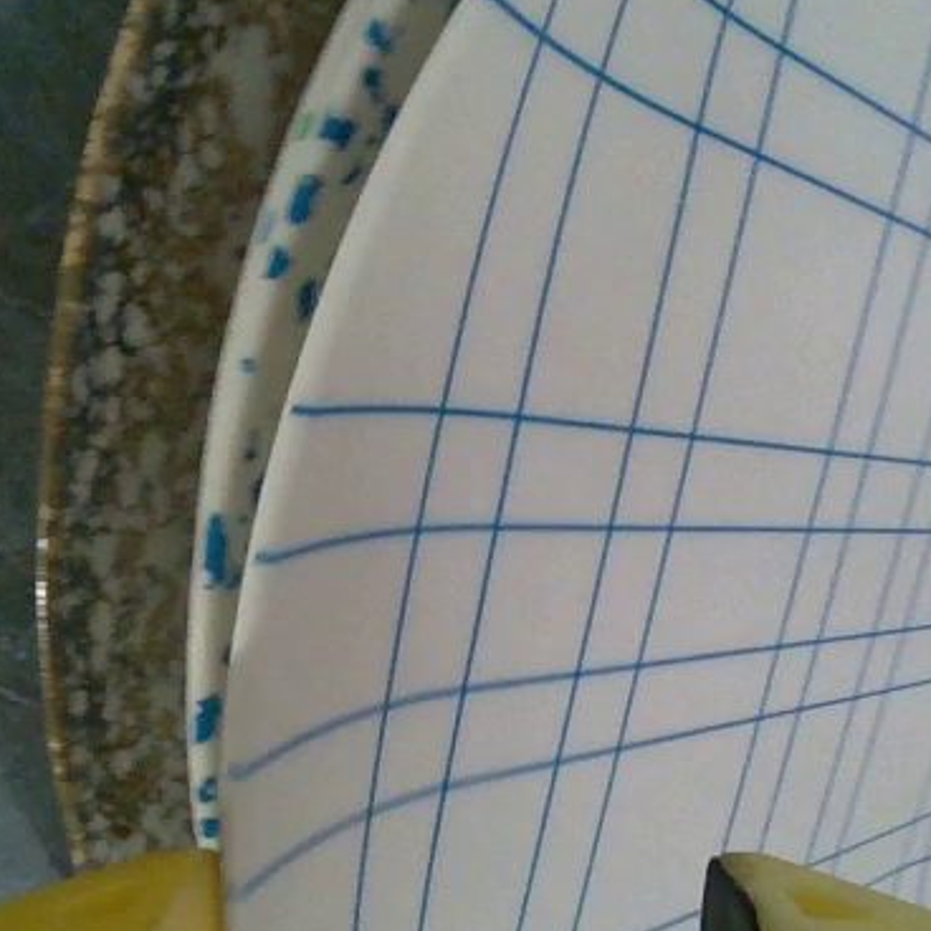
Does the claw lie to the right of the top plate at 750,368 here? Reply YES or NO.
NO
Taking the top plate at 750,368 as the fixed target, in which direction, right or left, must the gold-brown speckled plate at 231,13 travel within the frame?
right
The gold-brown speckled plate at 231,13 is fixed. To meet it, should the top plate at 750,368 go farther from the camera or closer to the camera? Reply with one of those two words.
closer
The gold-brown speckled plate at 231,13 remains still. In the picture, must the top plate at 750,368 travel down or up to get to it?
up
